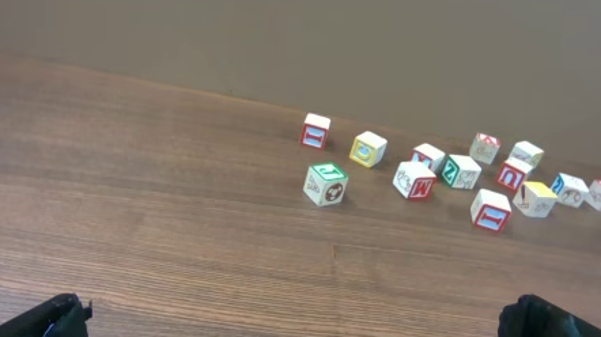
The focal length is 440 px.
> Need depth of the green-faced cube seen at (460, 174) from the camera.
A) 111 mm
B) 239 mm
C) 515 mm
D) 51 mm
C)
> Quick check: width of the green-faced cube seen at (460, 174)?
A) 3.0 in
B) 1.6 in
B)
